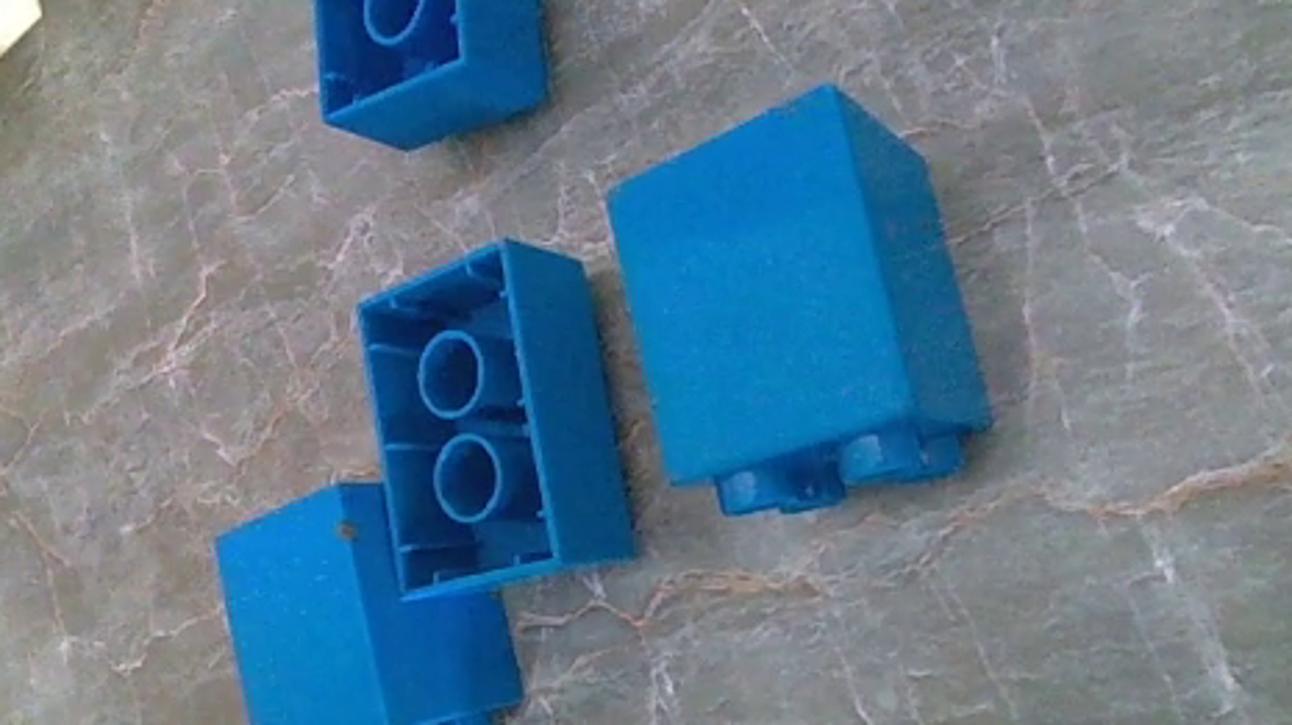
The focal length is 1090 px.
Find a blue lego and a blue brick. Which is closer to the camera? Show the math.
Blue lego: pixel (801, 326), depth: about 12.1 cm
Blue brick: pixel (493, 418), depth: about 16.4 cm
Depths: 12.1 < 16.4
Answer: blue lego
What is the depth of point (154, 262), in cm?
24.0
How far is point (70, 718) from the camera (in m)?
0.26
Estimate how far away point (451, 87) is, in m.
0.17
